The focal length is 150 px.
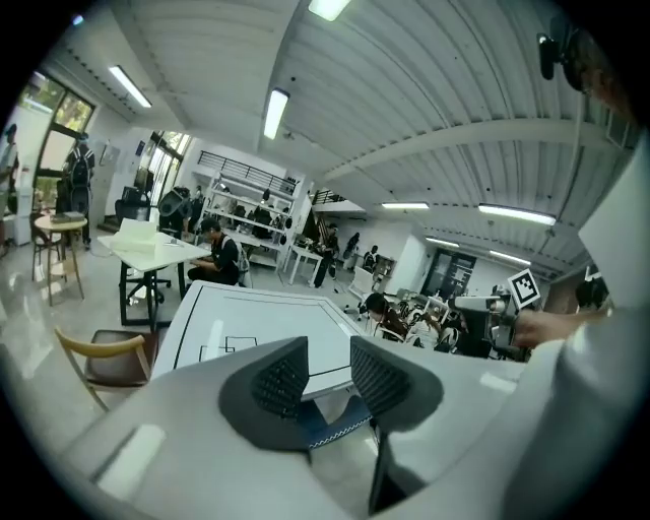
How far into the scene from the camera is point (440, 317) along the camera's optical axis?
9.151 feet

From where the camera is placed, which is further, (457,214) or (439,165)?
(457,214)

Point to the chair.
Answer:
(341, 418)

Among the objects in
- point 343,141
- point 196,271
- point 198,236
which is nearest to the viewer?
point 196,271

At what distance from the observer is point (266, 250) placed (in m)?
4.190

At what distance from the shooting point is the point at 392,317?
1.188 m

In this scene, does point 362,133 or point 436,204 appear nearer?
point 362,133

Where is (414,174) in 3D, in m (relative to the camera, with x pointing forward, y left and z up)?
(2.218, -1.522, 1.532)

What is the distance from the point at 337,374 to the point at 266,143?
3984mm

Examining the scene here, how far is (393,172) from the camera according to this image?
2431 mm

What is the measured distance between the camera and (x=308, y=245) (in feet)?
10.416

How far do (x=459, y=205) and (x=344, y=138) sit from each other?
8.416 feet

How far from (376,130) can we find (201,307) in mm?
2555

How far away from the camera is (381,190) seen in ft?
10.843

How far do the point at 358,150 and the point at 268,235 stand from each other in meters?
2.839

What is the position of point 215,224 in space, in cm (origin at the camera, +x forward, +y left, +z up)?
(143.2, 120.4, 41.2)

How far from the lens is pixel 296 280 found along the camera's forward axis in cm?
336.3

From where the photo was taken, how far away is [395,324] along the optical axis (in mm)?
1149
